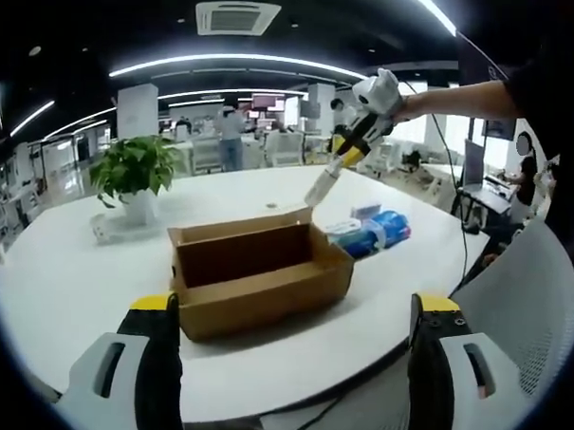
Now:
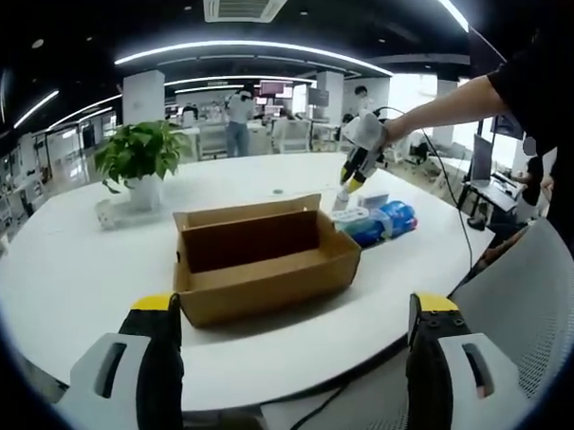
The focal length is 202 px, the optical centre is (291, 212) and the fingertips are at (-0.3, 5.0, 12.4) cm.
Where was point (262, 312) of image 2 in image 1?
[258, 325]
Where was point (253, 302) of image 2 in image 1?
[249, 315]
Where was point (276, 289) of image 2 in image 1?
[271, 302]
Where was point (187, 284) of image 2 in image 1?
[183, 298]
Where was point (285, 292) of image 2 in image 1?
[280, 305]
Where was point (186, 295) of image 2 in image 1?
[182, 309]
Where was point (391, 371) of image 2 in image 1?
[390, 379]
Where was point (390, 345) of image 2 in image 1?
[387, 353]
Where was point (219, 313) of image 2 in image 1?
[215, 326]
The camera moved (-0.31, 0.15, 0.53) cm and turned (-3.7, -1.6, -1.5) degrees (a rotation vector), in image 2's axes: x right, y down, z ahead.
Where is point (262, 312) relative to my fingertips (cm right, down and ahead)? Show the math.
Match in image 1: (258, 325)
Lens distortion: too large to triangulate
Depth by eye ~ 29.3 cm
Right of the camera ~ -4.7 cm
Down from the camera ~ 16.0 cm
From the fingertips = (right, down, depth) - fingertips = (-4.7, 16.0, 29.3) - (-0.3, 5.0, 12.4) = (-4.4, 11.0, 16.9) cm
Between the fingers? no
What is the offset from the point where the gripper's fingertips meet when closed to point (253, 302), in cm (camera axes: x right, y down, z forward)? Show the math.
Match in image 1: (249, 315)
Lens distortion: too large to triangulate
Depth by eye ~ 27.1 cm
Right of the camera ~ -5.6 cm
Down from the camera ~ 13.1 cm
From the fingertips = (right, down, depth) - fingertips = (-5.6, 13.1, 27.1) - (-0.3, 5.0, 12.4) = (-5.3, 8.1, 14.7) cm
Between the fingers? no
